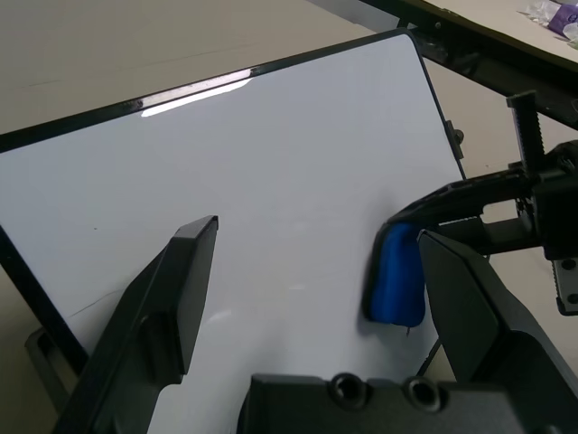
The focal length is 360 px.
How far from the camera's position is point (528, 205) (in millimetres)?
195

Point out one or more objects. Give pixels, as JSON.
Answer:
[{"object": "eraser", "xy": [396, 285]}]

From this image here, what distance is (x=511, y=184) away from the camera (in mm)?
195

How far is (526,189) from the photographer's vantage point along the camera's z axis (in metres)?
0.191
